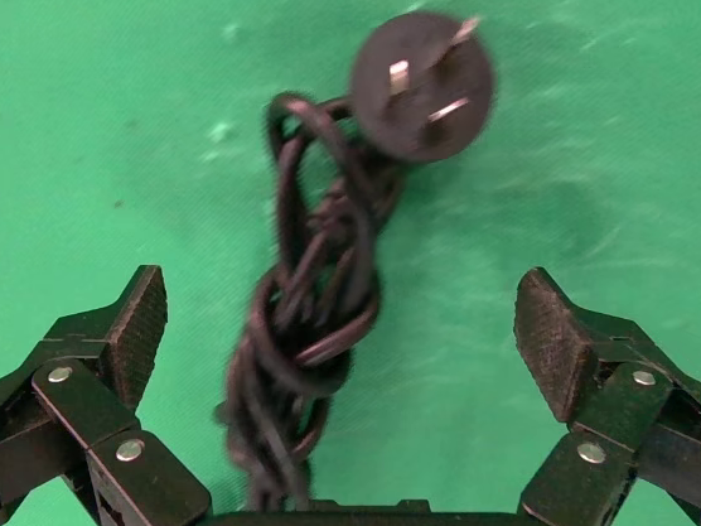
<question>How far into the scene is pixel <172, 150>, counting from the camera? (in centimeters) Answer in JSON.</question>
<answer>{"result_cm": 20.0}</answer>
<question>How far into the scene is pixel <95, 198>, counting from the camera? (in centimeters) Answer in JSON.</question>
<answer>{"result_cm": 20.8}</answer>
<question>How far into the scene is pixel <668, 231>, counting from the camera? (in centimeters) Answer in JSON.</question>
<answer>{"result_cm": 19.7}</answer>
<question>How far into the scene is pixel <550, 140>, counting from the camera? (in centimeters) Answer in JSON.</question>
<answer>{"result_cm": 19.1}</answer>
